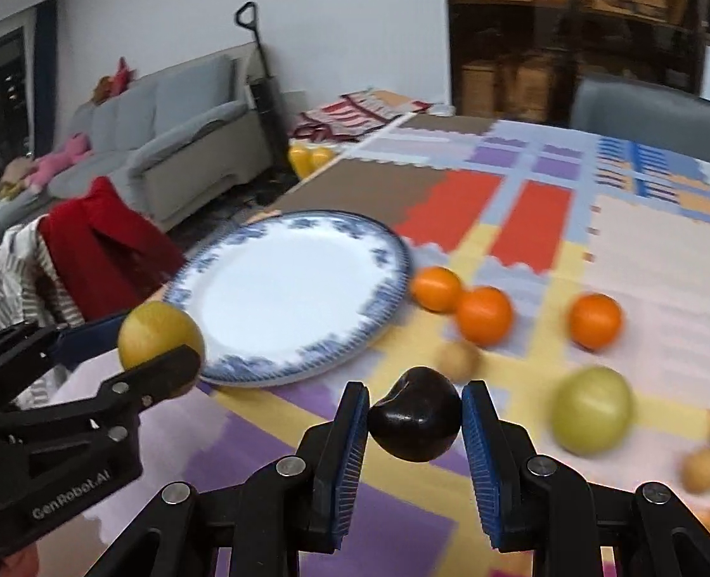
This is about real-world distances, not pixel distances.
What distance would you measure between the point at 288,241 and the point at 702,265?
16.01 inches

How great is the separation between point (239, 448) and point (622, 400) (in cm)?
21.6

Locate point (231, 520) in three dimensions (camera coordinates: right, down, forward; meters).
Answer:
(-0.026, 0.045, 0.066)

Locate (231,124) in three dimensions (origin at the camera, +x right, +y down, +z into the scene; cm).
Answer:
(-66.5, -83.8, 184.2)

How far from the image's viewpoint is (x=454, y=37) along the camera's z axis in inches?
42.74

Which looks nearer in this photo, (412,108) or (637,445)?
(637,445)

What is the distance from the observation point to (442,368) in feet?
0.735

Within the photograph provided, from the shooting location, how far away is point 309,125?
4.639 ft

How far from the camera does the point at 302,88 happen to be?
6.108ft

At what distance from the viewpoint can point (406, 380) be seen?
12.0 centimetres

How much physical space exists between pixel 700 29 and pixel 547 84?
23.32 inches

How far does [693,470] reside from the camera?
130mm

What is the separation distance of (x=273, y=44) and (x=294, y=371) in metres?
2.081

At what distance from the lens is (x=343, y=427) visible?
0.300 feet

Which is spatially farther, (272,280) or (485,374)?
(272,280)

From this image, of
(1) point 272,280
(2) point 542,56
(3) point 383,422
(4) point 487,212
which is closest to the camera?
(3) point 383,422

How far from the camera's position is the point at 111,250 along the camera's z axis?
478mm

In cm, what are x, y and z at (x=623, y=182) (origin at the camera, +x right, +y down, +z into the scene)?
(33.6, -13.7, 39.8)

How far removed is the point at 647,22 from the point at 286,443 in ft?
4.479

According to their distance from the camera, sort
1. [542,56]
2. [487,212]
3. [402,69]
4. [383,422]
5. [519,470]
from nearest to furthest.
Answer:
[519,470], [383,422], [487,212], [542,56], [402,69]

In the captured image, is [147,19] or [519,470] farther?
[147,19]

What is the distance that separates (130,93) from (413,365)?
10.449 feet

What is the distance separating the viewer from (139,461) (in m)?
0.111
